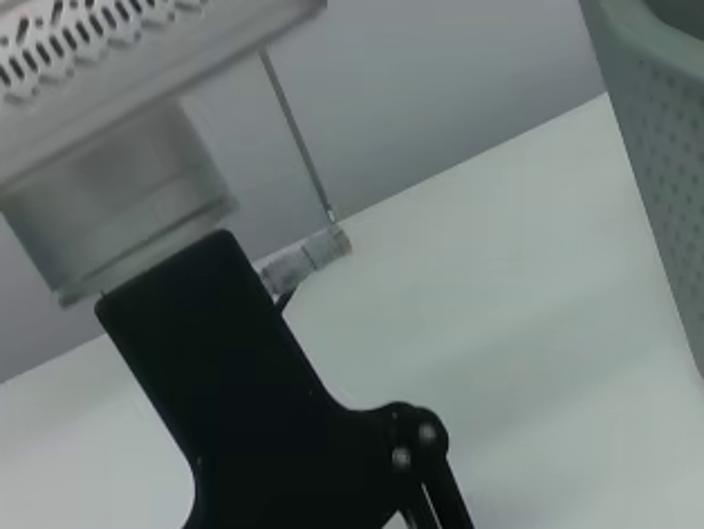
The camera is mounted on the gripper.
> Checking: how far is the surface at column 640, row 523 from my camera right now in centimetres? Round it.
44 centimeters
> Depth-wise, the surface at column 115, row 216 or the surface at column 45, row 23: which comes first?
The surface at column 45, row 23
> How far away from the viewer does the surface at column 93, row 50 sit in centimetres? Round it.
29 centimeters
> What's the depth of the surface at column 86, row 384 in this frame in centimetres? Round it.
68 centimeters
